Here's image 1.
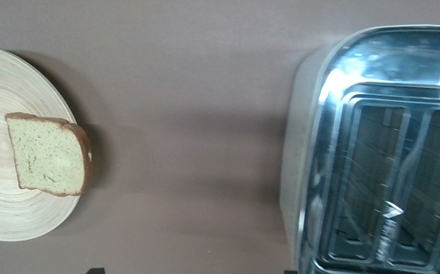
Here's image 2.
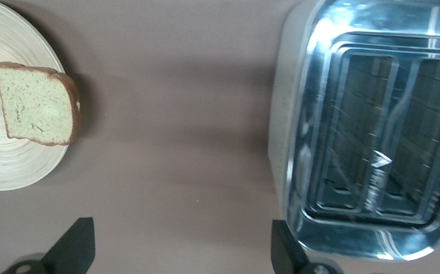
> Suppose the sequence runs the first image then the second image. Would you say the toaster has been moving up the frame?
Yes.
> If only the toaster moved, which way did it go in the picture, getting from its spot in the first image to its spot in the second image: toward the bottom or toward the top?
Toward the top.
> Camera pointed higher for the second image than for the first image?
No.
